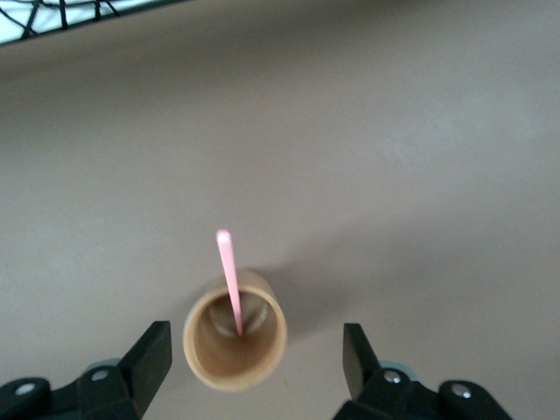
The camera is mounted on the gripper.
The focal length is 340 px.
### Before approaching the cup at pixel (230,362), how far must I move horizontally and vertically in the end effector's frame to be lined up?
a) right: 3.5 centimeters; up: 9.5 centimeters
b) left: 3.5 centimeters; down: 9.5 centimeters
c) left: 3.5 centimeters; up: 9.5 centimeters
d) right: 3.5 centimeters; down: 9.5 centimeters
b) left: 3.5 centimeters; down: 9.5 centimeters

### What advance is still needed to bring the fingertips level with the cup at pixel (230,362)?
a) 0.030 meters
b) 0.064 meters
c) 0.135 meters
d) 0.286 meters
c) 0.135 meters

